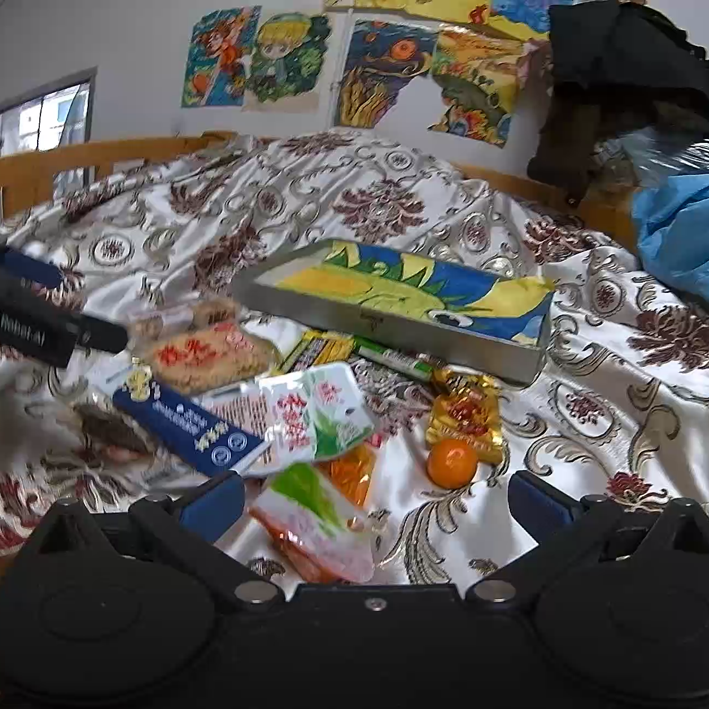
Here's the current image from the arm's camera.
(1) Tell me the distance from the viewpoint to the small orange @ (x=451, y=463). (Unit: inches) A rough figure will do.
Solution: 10
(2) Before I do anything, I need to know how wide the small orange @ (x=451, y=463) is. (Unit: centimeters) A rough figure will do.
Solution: 3
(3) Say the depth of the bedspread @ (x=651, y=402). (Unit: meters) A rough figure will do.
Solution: 0.29
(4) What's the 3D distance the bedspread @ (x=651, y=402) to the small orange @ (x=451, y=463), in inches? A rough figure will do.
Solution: 8
